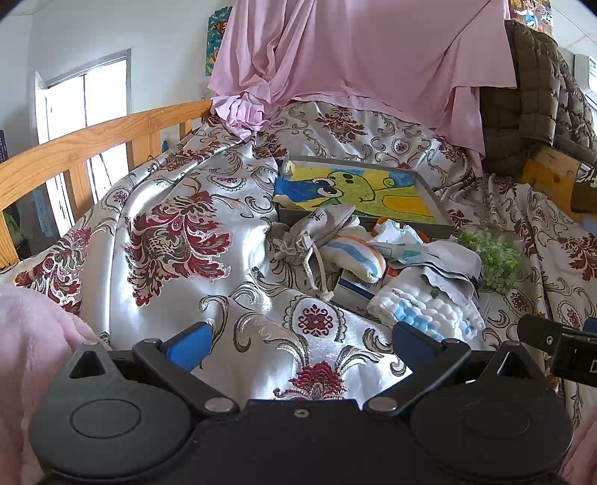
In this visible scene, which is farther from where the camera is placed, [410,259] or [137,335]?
[410,259]

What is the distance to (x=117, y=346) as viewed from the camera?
20.1 centimetres

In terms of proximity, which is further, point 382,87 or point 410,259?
point 382,87

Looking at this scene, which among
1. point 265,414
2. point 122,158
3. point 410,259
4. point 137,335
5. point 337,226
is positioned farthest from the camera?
point 122,158

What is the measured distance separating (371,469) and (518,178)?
3.453 ft

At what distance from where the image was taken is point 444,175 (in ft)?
2.337

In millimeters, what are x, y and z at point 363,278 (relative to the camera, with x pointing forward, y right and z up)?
(305, 68, -22)

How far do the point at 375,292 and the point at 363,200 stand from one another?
316mm

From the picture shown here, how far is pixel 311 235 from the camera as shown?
1.226ft

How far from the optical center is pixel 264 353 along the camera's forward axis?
21.7 cm

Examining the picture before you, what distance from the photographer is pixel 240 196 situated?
436mm

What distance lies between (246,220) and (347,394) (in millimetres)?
266

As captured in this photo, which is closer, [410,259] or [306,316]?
[306,316]

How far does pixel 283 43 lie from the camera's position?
2.975ft

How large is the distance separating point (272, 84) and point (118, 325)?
41.41 inches

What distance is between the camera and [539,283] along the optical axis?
1.108ft

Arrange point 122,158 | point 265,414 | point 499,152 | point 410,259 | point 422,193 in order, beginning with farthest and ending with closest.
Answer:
point 499,152, point 422,193, point 122,158, point 410,259, point 265,414

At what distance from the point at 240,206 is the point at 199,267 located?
0.481 feet

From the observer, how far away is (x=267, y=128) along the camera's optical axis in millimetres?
795

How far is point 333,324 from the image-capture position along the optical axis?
0.925 ft

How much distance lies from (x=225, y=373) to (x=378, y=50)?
1.237 meters

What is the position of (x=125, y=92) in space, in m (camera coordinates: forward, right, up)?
(1.104, -0.970, 0.910)

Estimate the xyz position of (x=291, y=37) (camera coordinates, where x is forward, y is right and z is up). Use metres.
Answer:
(0.892, -0.045, 0.915)
